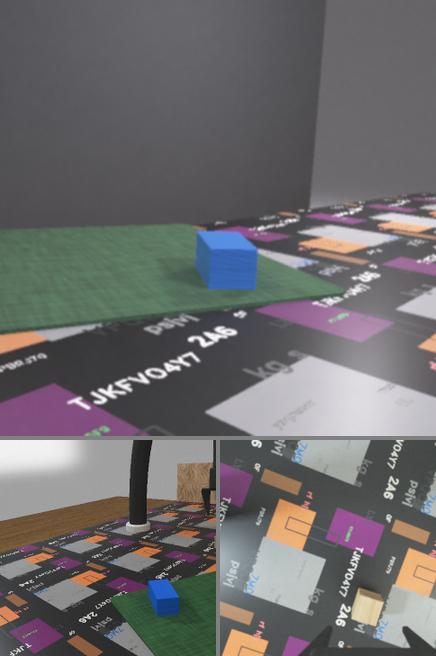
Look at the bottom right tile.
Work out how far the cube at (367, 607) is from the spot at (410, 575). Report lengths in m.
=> about 0.090 m
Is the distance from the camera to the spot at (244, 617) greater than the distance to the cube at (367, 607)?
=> yes
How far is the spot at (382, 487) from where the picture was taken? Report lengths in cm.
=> about 23.9 cm
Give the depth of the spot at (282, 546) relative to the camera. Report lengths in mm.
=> about 270 mm
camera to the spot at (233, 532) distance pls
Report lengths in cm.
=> about 28.3 cm
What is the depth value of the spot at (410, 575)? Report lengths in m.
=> about 0.235 m
